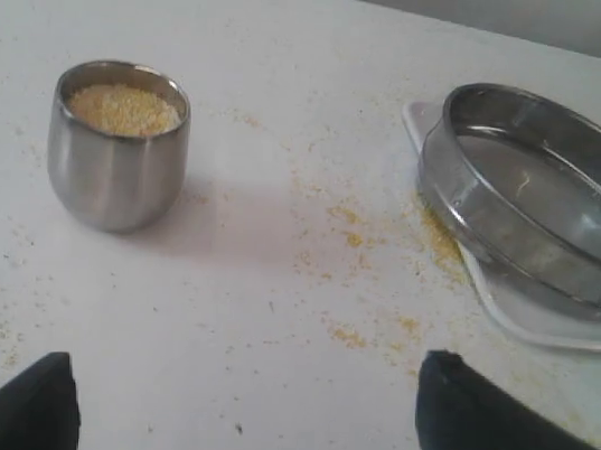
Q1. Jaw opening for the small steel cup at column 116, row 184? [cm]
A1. 6.9 centimetres

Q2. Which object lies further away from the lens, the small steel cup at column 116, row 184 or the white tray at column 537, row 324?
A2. the white tray

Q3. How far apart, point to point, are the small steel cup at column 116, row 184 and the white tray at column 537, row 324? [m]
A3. 0.277 metres

